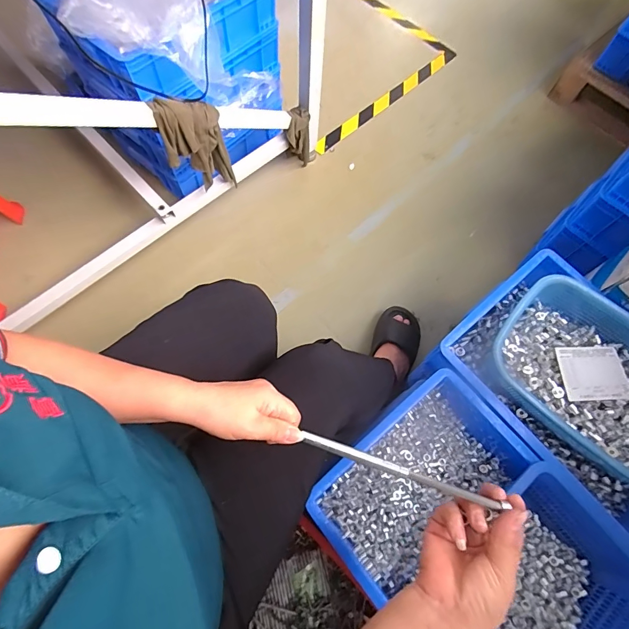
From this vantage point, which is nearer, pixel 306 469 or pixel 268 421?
pixel 268 421

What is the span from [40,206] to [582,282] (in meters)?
1.47

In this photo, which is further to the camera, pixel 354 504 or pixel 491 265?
pixel 491 265

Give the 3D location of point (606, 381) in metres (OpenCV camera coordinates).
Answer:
(0.489, 0.112, 0.625)

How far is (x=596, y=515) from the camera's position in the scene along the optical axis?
53.9 centimetres

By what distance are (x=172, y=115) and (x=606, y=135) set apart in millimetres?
1373

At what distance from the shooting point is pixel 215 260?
1.06 m

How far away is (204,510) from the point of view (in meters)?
0.39

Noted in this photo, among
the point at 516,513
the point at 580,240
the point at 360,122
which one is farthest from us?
the point at 360,122

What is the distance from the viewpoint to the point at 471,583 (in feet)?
1.03

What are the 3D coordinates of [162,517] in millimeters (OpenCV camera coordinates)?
(-101, 135, 247)

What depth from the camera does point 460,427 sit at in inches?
25.43

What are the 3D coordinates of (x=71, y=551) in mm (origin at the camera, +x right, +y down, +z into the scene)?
(-125, 122, 193)

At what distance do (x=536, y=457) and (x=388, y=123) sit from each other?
3.528ft

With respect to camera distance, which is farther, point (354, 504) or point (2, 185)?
point (2, 185)

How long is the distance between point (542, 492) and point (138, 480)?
579 mm

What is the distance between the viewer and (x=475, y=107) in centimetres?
125.9

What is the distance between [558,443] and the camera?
62.8 cm

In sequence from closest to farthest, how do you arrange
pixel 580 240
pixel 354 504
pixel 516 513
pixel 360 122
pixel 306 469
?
pixel 516 513
pixel 306 469
pixel 354 504
pixel 580 240
pixel 360 122

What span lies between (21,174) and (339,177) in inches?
37.81

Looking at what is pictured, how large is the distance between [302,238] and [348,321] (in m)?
0.29

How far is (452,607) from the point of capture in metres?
0.31

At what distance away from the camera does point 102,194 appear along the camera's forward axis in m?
1.18
